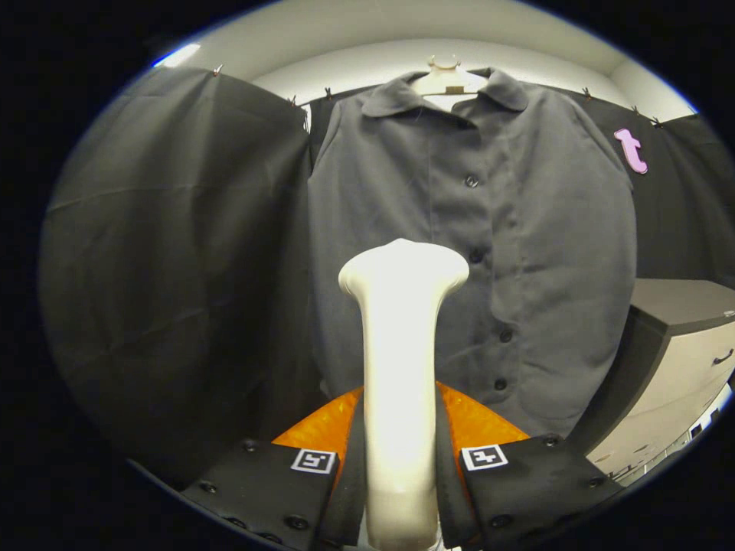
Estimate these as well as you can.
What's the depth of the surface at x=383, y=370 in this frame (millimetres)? Around 110 mm.
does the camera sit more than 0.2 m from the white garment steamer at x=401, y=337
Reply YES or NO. NO
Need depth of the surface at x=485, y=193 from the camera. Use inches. 9.9 in.
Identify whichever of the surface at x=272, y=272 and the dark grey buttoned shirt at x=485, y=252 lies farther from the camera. I think the surface at x=272, y=272.
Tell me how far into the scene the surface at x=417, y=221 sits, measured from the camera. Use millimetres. The depth is 289 mm.
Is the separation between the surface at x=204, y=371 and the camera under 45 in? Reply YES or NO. YES
